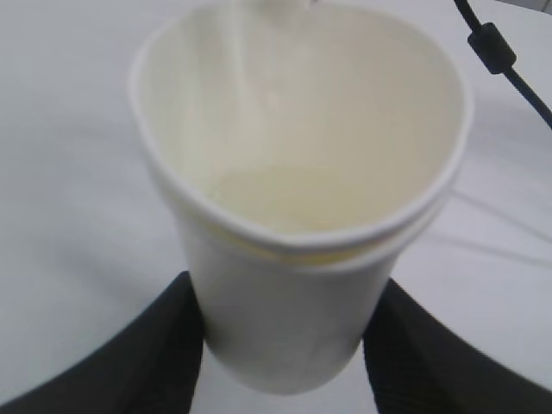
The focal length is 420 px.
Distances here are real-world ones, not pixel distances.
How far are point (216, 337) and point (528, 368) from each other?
0.600 feet

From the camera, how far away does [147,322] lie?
9.0 cm

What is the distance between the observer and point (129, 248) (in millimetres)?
243

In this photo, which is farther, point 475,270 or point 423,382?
point 475,270

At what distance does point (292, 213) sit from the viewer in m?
0.15

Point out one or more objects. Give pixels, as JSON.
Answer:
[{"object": "cup", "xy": [285, 310]}]

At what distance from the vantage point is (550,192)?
30.6 cm

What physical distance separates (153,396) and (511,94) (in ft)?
1.37

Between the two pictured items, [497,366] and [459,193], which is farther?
[459,193]

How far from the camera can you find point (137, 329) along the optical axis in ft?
0.29

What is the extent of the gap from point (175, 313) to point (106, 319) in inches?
5.51

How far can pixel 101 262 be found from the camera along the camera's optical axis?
0.771ft

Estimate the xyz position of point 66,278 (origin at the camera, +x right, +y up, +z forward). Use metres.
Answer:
(-0.111, -0.045, 0.227)

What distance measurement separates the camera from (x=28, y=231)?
0.802 ft

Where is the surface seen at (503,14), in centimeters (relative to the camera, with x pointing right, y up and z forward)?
(27.1, 21.3, 51.0)

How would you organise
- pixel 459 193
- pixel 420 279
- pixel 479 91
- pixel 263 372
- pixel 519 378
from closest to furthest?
pixel 519 378 < pixel 263 372 < pixel 420 279 < pixel 459 193 < pixel 479 91

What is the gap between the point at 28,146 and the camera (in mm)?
292

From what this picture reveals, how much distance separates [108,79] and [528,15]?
48.9cm
